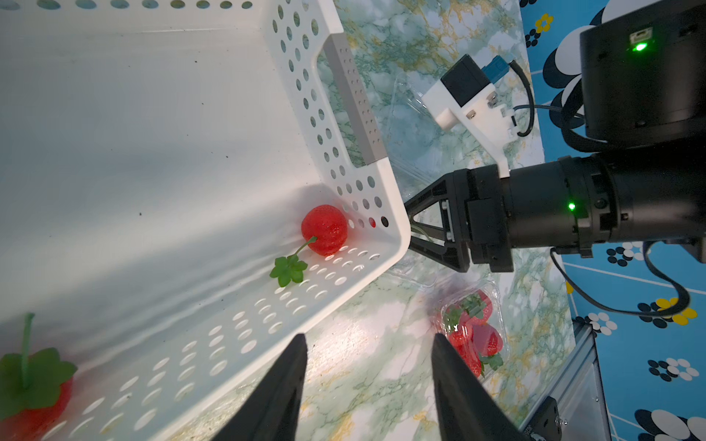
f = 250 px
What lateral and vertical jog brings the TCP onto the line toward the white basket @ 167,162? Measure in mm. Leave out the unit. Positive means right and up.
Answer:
-137, +37
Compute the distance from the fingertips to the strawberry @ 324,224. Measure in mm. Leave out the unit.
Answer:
125
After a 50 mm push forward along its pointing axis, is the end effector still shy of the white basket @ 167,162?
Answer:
Yes.
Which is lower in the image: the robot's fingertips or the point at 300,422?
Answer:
The point at 300,422.
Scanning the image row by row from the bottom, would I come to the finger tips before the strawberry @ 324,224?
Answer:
Yes.
